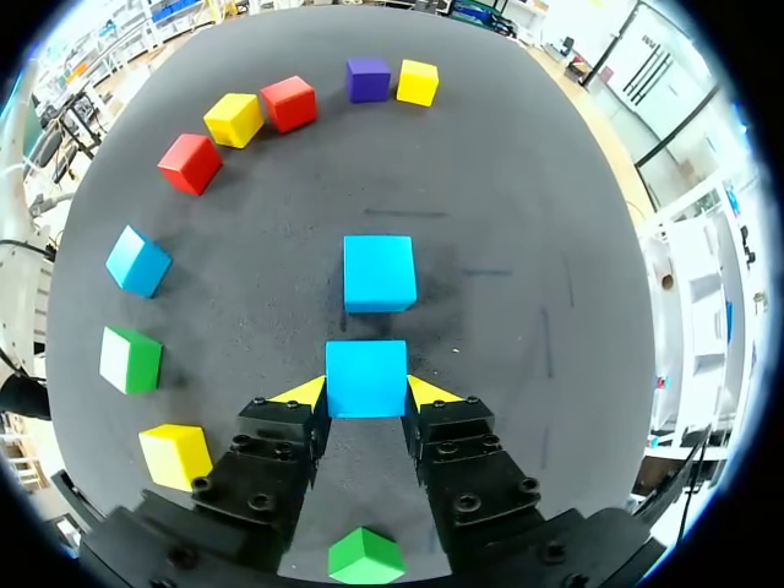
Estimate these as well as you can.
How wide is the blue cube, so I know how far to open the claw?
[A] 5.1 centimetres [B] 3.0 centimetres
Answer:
[B]
